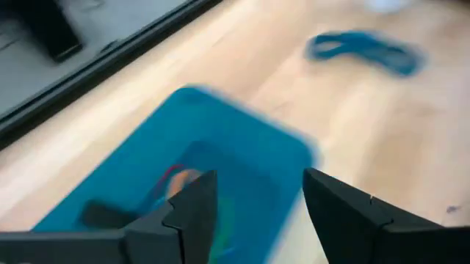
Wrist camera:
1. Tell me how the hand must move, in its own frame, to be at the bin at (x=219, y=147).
Left: 2.8 centimeters; down: 3.9 centimeters; forward: 12.5 centimeters
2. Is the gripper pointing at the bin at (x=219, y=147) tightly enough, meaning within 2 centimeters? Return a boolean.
False
